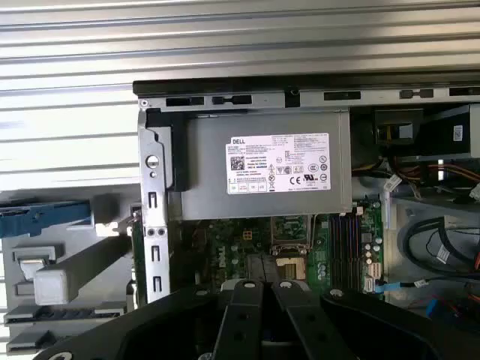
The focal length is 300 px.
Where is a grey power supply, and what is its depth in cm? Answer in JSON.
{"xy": [266, 165], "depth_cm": 22.3}
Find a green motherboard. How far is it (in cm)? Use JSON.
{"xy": [226, 240], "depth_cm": 36.9}
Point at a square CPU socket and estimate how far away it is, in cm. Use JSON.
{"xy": [288, 250], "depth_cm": 37.1}
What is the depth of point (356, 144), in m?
0.38
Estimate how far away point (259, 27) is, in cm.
36.7
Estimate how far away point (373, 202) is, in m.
0.37
